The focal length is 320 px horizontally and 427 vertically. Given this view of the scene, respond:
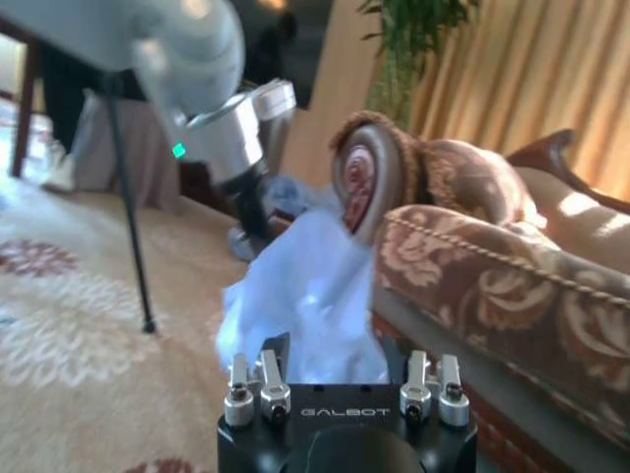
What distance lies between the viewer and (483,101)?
241.2 centimetres

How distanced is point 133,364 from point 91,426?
16.4 centimetres

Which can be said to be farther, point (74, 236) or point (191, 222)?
point (191, 222)

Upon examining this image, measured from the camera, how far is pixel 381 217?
3.396 feet

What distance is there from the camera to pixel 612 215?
128.4 cm

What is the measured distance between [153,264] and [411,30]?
6.099ft

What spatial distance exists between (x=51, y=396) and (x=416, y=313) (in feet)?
2.718

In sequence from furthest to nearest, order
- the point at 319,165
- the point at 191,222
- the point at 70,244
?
1. the point at 319,165
2. the point at 191,222
3. the point at 70,244

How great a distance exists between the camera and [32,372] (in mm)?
586

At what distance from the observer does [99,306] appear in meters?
0.832

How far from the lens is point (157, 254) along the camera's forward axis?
49.53 inches

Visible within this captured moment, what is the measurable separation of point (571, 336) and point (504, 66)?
2208 mm

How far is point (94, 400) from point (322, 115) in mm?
2442

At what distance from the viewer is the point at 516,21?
2253mm

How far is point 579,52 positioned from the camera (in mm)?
1967

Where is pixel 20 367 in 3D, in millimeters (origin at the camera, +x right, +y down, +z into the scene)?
(-550, 171, 587)

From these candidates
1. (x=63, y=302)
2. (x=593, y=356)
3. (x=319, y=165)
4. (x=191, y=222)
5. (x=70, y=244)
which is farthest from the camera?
(x=319, y=165)

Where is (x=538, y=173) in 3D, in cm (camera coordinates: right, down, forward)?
(104.6, -24.5, 150.5)

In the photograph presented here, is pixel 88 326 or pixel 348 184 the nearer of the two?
pixel 88 326

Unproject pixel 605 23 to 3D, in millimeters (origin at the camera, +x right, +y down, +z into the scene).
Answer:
(1693, -969, 1877)

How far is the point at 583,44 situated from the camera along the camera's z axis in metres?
1.951

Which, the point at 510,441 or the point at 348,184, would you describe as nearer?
the point at 510,441

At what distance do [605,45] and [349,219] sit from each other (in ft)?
6.322
